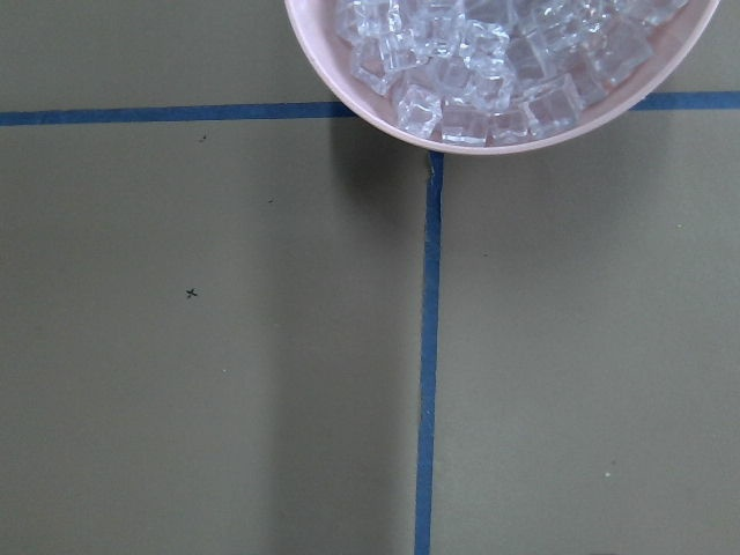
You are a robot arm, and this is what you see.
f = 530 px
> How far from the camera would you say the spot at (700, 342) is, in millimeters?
324 millimeters
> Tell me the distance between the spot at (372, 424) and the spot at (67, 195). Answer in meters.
0.276 meters
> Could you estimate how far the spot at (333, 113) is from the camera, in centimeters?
35.6 centimeters
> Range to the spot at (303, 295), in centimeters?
36.4 centimeters
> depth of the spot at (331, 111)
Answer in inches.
14.0 inches
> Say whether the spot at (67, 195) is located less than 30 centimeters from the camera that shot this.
no
